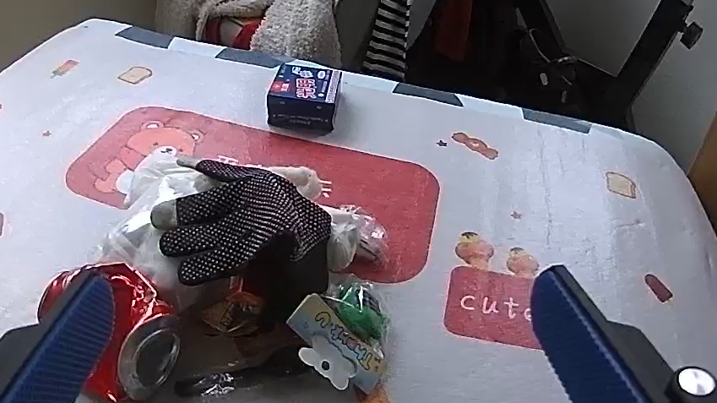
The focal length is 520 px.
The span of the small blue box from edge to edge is 8 centimetres.
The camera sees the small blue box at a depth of 59 centimetres.
